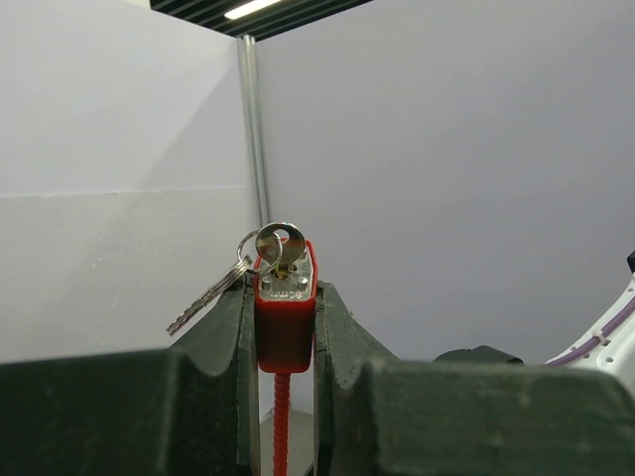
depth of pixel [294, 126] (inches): 40
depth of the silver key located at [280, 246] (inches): 5
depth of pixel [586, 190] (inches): 29
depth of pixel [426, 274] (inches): 35
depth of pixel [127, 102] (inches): 30
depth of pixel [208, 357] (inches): 3
